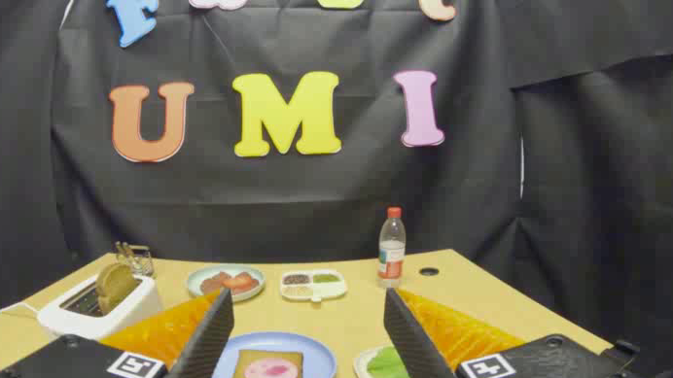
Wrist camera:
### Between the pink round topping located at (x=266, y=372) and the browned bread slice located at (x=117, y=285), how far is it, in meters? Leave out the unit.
0.260

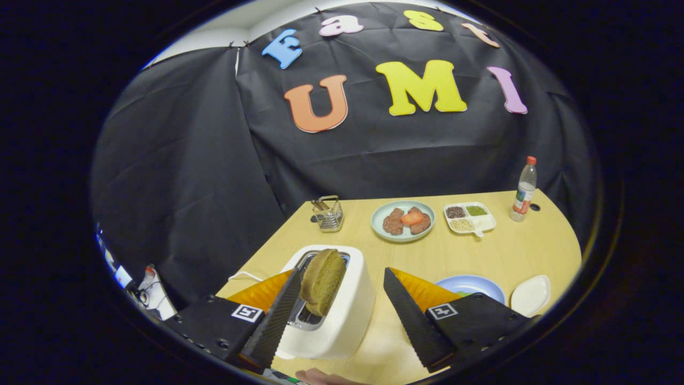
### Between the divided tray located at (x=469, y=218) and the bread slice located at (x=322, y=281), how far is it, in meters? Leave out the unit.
0.486

